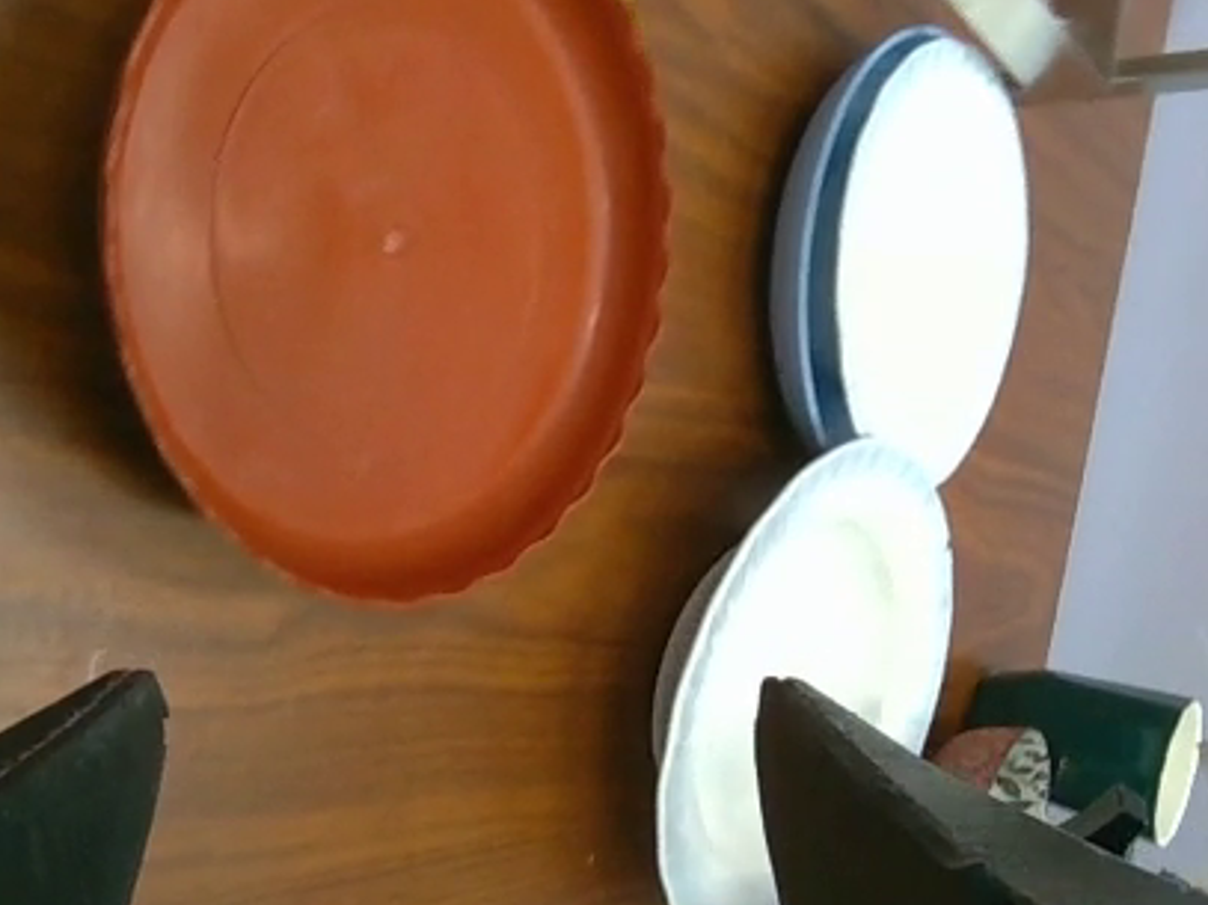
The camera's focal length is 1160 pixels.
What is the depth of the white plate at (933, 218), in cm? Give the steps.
Real size ~ 16.9 cm
Edge pixels: (921, 463), (942, 42)
Size in pixels = sqrt((942 - 921)**2 + (463 - 42)**2) = 422 px
Distance from the camera = focal length * real size / size in pixels = 1160 * 16.9 / 422 = 46.5 cm
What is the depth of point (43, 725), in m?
0.117
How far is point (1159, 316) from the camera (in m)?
0.845
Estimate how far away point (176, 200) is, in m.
0.235
